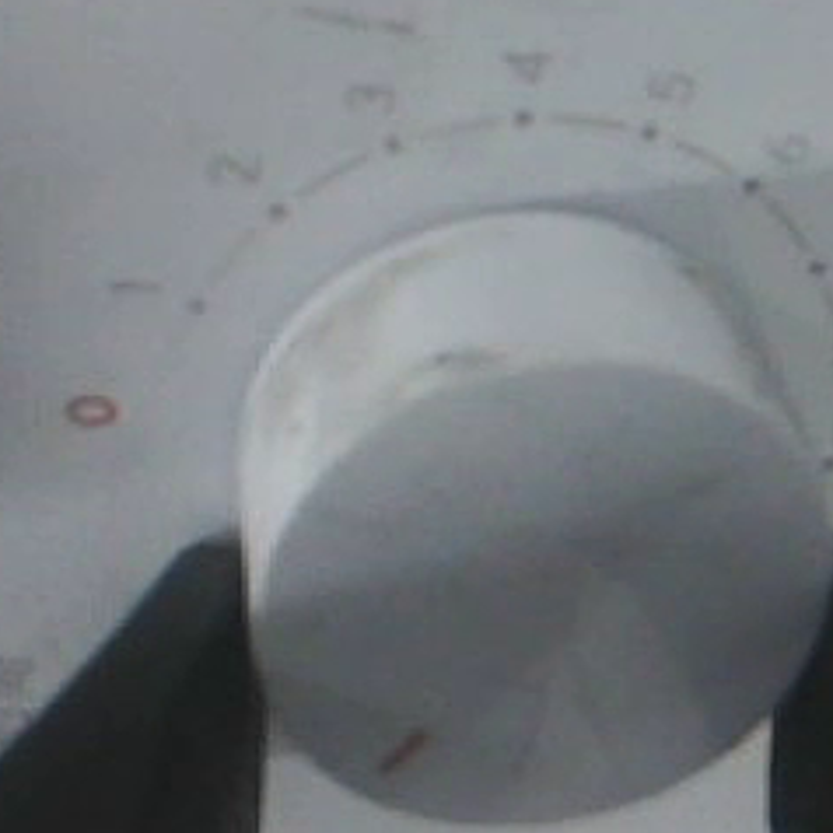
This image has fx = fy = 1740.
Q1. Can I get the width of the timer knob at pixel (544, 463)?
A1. About 3.5cm

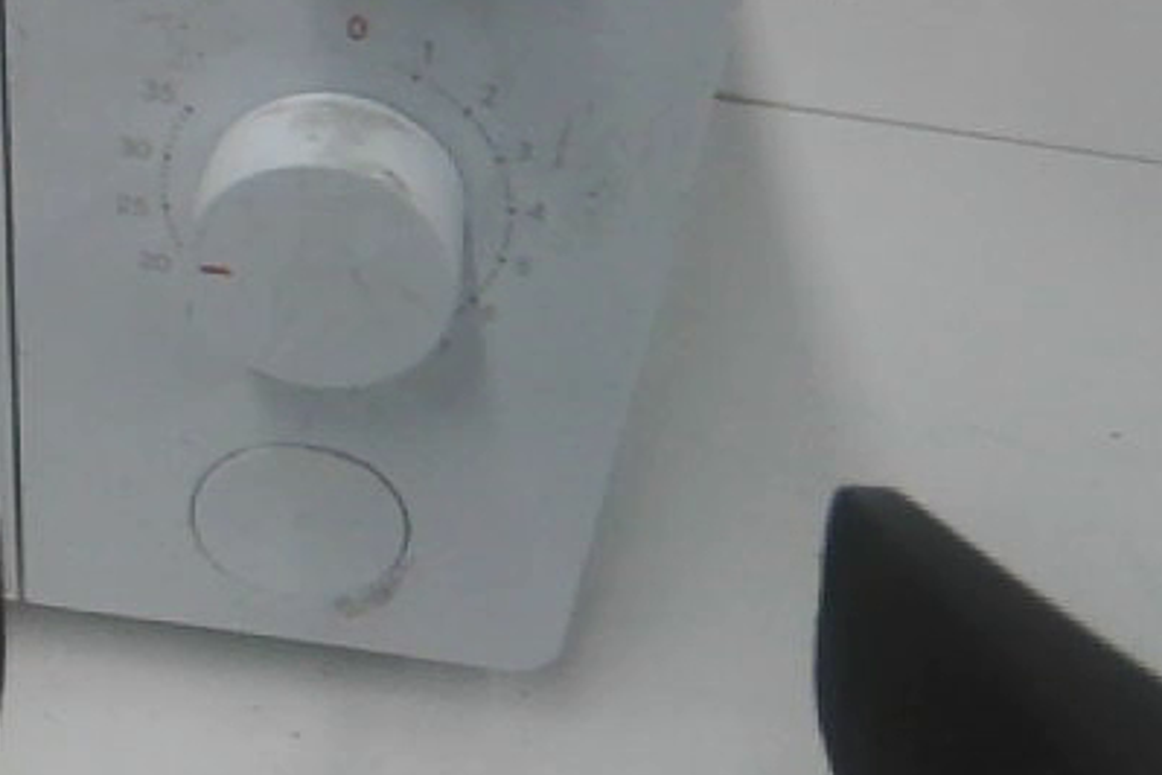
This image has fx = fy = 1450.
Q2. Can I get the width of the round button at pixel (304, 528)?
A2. About 3.6cm

